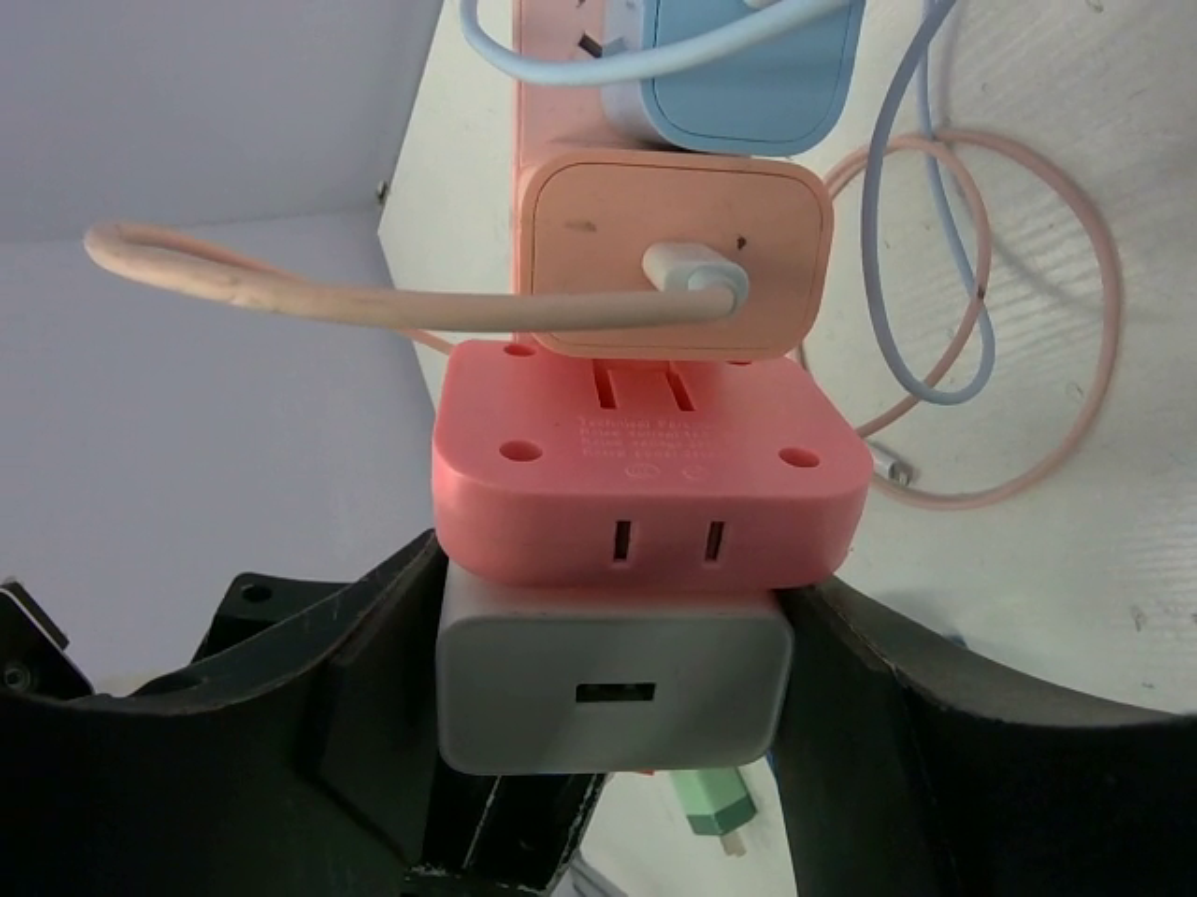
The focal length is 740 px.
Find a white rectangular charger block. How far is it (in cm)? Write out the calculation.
Position in the image: (558, 681)
Endpoints: (436, 667), (783, 698)
Size in the image = √((783 − 436)² + (698 − 667)²) = 348 px
Actual size ≈ 5.2 cm
Distance from the camera = focal length × actual size ÷ size in the image = 740 × 5.2 ÷ 348 = 11.1 cm
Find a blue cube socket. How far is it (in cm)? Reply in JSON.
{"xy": [771, 98], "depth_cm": 9.2}
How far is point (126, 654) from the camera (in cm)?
65.9
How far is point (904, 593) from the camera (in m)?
0.274
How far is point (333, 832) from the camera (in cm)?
8.2
